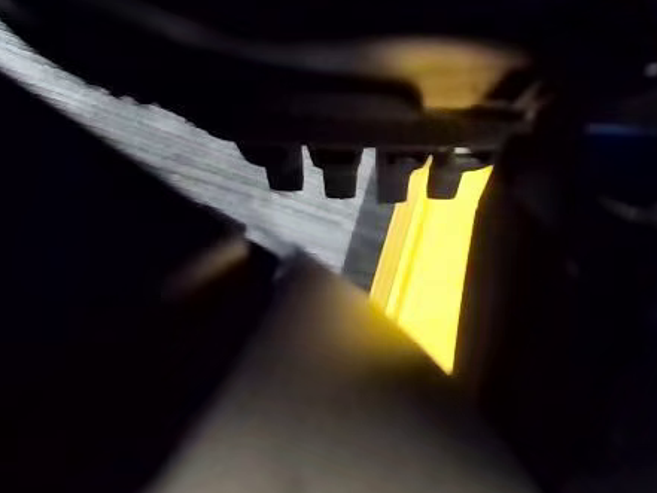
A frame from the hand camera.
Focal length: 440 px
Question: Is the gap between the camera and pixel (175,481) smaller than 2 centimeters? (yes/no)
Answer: No.

